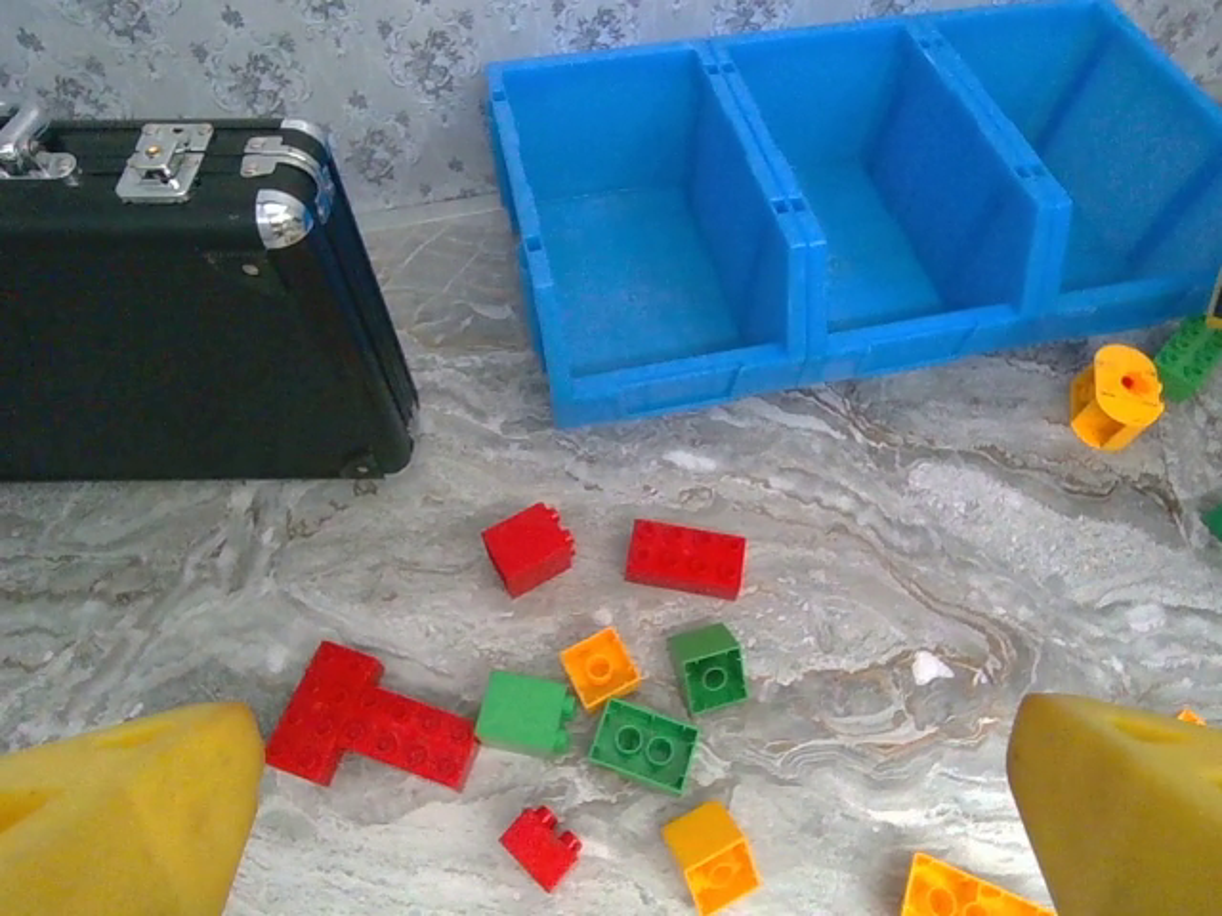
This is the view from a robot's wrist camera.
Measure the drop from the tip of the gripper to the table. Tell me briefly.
The tips are 12.1 inches up.

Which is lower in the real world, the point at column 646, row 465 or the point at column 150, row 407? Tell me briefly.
It's the point at column 646, row 465.

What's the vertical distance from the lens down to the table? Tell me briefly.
The camera is at 15.9 inches.

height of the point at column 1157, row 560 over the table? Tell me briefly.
It's 0.0 inches up.

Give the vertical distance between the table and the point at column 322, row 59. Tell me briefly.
It's 4.4 inches up.

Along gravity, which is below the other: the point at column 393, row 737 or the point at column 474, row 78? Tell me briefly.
The point at column 393, row 737 is lower.

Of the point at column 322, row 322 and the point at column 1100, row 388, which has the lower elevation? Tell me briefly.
The point at column 1100, row 388 is lower.

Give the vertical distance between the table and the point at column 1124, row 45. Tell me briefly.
Its height is 4.2 inches.

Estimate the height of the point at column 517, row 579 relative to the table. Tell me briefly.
Its height is 0.9 inches.

